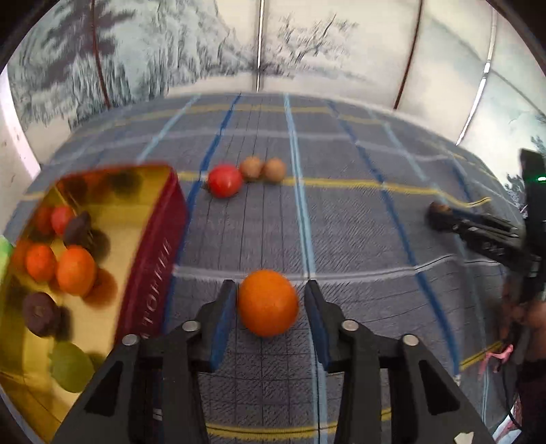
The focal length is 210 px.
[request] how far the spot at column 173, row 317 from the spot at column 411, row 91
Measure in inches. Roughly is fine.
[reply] 35 inches
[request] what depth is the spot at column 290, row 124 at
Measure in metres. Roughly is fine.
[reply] 0.31 metres
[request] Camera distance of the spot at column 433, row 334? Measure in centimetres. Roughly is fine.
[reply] 12 centimetres
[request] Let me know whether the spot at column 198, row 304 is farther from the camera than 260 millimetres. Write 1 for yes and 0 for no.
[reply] 0
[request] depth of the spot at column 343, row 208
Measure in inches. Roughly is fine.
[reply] 8 inches
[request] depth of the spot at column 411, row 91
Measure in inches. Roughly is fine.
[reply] 20 inches
